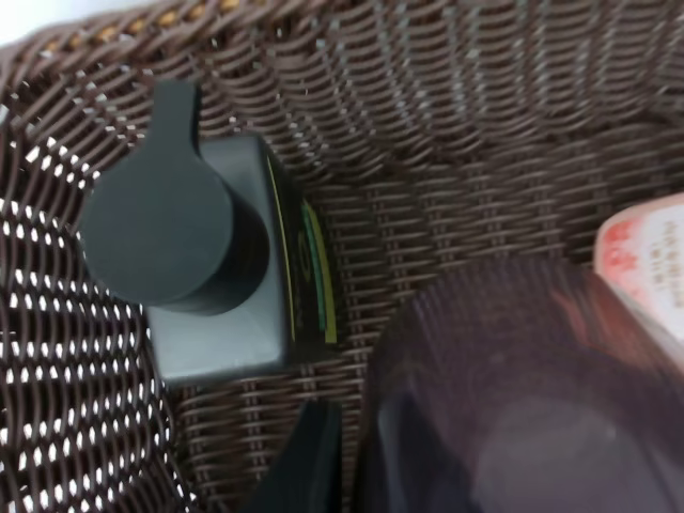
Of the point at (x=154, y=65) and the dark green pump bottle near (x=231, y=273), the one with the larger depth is the point at (x=154, y=65).
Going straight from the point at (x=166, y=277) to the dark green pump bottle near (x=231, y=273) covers 14mm.
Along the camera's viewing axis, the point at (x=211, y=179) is 131mm out.
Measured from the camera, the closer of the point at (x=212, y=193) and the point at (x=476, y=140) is the point at (x=212, y=193).
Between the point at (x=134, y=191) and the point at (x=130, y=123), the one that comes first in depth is the point at (x=134, y=191).
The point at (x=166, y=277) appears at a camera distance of 129mm.
